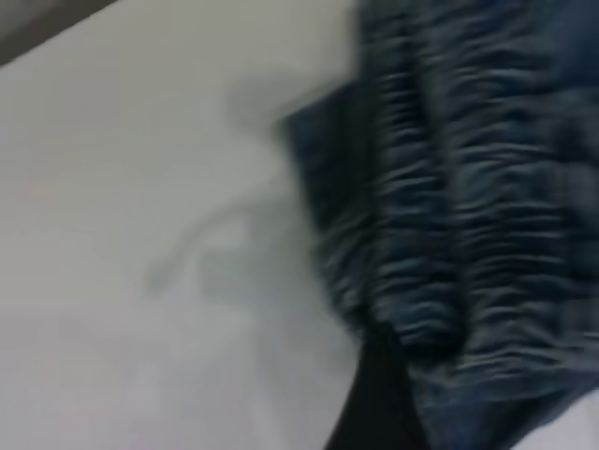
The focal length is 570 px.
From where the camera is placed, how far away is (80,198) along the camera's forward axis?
0.28m

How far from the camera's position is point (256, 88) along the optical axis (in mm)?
279

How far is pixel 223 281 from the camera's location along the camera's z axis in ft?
0.93

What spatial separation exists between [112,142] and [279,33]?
97 millimetres

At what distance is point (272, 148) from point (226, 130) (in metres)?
0.02

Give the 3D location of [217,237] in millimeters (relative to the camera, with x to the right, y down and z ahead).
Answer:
(-43, 3, 282)

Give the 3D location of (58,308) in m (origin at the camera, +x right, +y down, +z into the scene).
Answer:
(-0.122, 0.038, 0.286)

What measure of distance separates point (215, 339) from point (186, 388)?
2.8cm

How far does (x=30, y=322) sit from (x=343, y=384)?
0.517ft

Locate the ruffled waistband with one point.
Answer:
(449, 234)

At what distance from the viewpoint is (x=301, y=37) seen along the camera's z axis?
0.918 ft

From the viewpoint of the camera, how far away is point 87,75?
0.28 metres

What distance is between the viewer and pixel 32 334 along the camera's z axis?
28.7cm

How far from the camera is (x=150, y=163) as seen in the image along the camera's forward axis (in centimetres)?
28.1

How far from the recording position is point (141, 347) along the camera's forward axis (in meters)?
0.28
